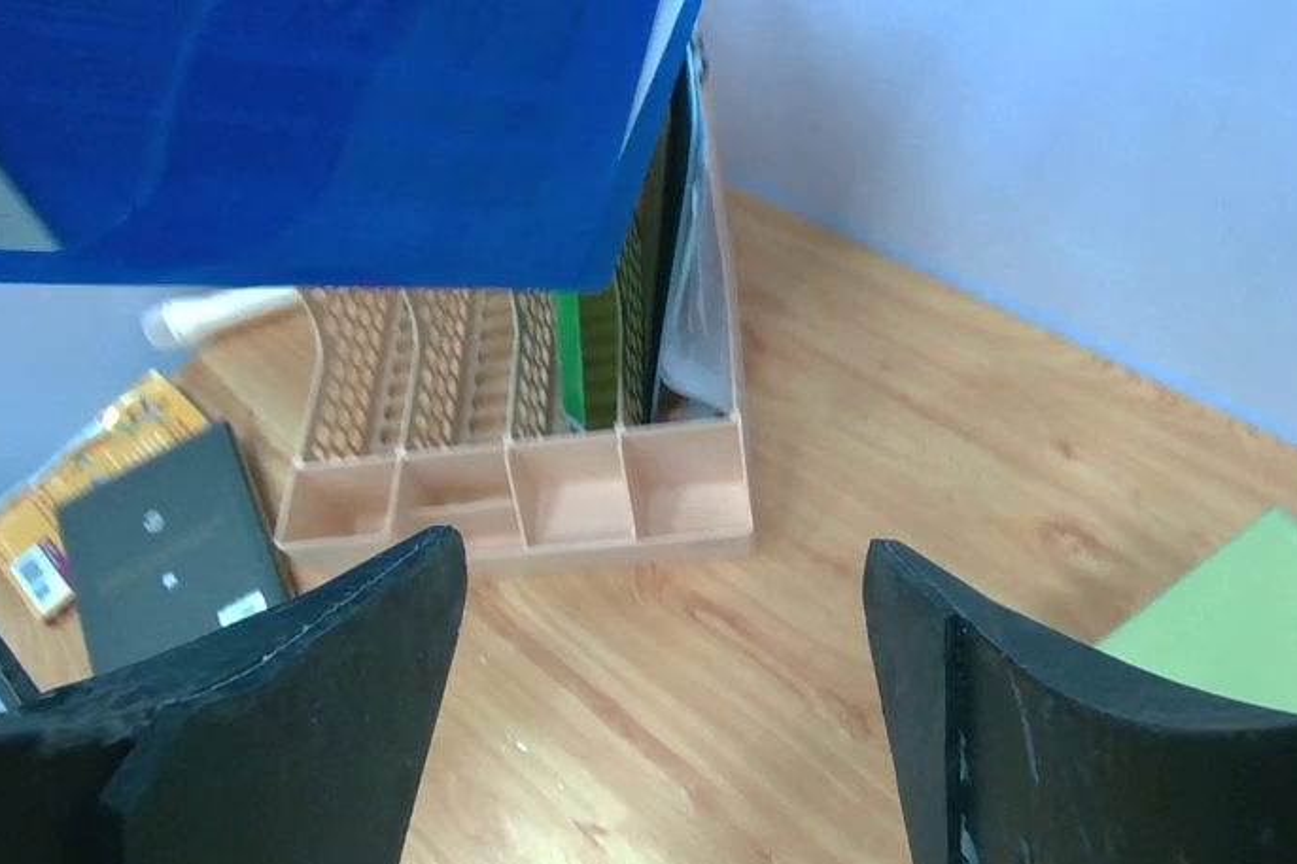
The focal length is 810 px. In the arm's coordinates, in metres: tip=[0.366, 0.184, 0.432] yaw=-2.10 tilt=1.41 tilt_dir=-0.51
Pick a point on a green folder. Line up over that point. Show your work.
Green folder: pixel (1277, 632)
Going straight down, the gripper lands at: (777, 816)
Error right in the image ≈ 0.218 m
Error up in the image ≈ 0.044 m
Image right, in the arm's axes = (cos(yaw), sin(yaw)) = (cos(-2.10), sin(-2.10)) = (-0.505, -0.863)
Image up, in the arm's axes = (-sin(yaw), cos(yaw)) = (0.863, -0.505)
Move = error right × image right + error up × image up = 0.218 × (-0.505, -0.863) + 0.044 × (0.863, -0.505) = (-0.072, -0.210) m
New position = tip + move = (0.366, 0.184) + (-0.072, -0.210) = (0.294, -0.026) m
Distance to move = √((-0.072)² + (-0.210)²) = 0.222 m
Lined up before the move (within 0.02 m)? 0.222 ≥ 0.02, so no
